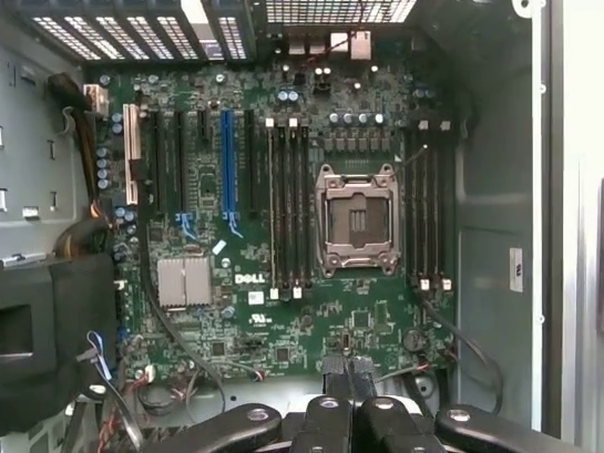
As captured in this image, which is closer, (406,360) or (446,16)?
(446,16)

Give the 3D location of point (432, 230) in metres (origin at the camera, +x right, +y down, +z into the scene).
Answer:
(0.121, 0.004, 0.398)

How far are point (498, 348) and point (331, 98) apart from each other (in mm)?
250

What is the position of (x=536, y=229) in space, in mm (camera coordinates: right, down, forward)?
(140, 2, 253)

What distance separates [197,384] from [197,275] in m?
0.102

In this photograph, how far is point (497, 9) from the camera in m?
0.262

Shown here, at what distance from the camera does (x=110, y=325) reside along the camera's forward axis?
359mm

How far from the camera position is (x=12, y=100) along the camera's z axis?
285 millimetres

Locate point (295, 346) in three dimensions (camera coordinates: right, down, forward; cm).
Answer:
(-0.6, 11.0, 40.0)

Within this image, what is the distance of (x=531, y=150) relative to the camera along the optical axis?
254 millimetres

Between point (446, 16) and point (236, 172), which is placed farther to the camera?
point (236, 172)

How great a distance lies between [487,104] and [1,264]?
0.351 metres

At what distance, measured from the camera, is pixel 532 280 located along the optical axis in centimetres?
25.6

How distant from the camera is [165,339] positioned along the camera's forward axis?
397mm

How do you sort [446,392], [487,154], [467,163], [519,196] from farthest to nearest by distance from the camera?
[446,392]
[467,163]
[487,154]
[519,196]

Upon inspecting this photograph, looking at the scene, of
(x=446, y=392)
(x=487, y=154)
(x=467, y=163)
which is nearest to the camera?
(x=487, y=154)

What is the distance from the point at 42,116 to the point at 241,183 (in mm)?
156

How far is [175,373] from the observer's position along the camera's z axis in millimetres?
397

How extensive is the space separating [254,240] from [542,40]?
0.868ft

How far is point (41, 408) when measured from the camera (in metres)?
0.277

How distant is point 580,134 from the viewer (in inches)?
16.56

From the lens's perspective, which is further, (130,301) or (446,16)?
(130,301)

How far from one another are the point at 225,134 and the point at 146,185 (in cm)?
8.2
